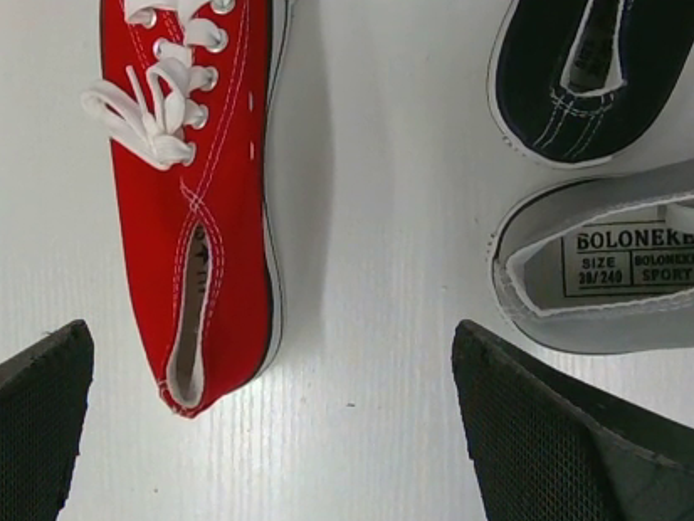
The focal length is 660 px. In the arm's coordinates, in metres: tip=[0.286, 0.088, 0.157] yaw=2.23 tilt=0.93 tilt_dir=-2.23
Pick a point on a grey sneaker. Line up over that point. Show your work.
Grey sneaker: pixel (689, 252)
Spot straight below the gripper: (377, 299)
Error right in the picture ≈ 0.117 m
Error up in the picture ≈ 0.019 m
Picture right, in the arm's axes = (cos(yaw), sin(yaw)) = (cos(2.23), sin(2.23)) = (-0.612, 0.790)
Picture up, in the arm's axes = (-sin(yaw), cos(yaw)) = (-0.790, -0.612)
Move = error right × picture right + error up × picture up = 0.117 × (-0.612, 0.790) + 0.019 × (-0.790, -0.612) = (-0.087, 0.081) m
Target = tip + move = (0.286, 0.088) + (-0.087, 0.081) = (0.199, 0.169) m
Length of the move = √((-0.087)² + 0.081²) = 0.119 m
Lined up already (within 0.02 m)? 0.119 ≥ 0.02, so no
